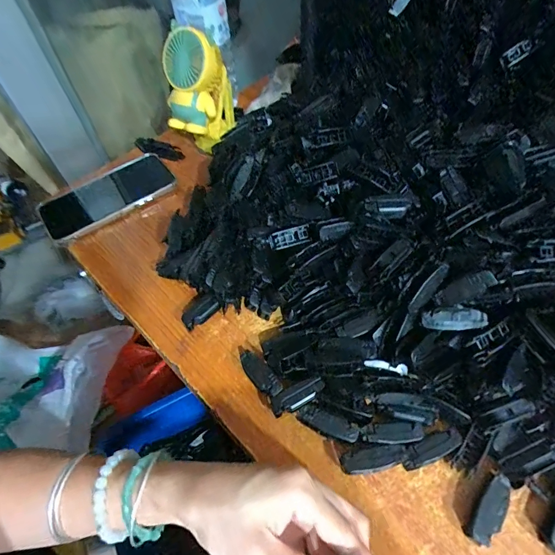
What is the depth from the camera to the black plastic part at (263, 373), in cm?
32.4
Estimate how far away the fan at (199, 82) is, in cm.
46.4
